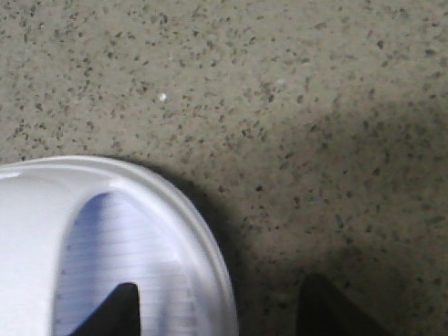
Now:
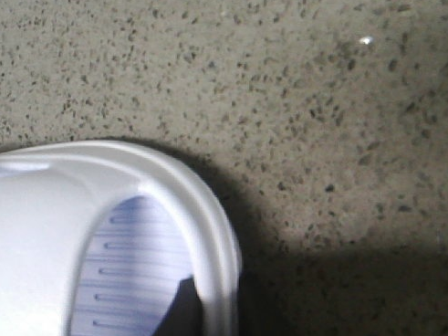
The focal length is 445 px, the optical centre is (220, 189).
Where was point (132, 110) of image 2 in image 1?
[87, 133]
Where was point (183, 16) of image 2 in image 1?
[136, 59]
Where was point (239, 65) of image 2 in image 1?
[184, 97]
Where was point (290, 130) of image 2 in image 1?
[227, 145]
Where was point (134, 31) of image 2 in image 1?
[90, 68]
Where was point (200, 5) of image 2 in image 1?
[150, 51]
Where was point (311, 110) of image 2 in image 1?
[243, 130]
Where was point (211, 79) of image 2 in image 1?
[160, 108]
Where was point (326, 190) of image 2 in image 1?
[257, 190]
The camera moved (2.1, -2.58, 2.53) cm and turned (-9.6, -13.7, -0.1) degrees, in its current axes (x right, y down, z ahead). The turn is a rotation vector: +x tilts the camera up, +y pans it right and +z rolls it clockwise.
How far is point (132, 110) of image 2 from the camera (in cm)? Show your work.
Match in image 1: (87, 133)
Lens distortion: small
Without the rotation = (87, 133) rotated by (9.6, 13.7, 0.1) degrees = (195, 58)
Parallax in x = 195 - 132 = 63 px
Pixels from centre = 195 - 220 = -25 px
Depth = (focal length × move right - pixels from centre × move ahead) / parallax = (445 × 2.1 - (-25) × 2.53) / 63 = (934.5 - (-63.25)) / 63 = 997.75 / 63 = 15.8 cm
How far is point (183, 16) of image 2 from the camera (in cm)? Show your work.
Match in image 1: (136, 59)
Lens distortion: small
Without the rotation = (136, 59) rotated by (9.6, 13.7, 0.1) degrees = (242, -24)
Parallax in x = 242 - 183 = 59 px
Pixels from centre = 242 - 220 = 22 px
Depth = (focal length × move right - pixels from centre × move ahead) / parallax = (445 × 2.1 - 22 × 2.53) / 59 = (934.5 - 55.66) / 59 = 878.84 / 59 = 14.9 cm
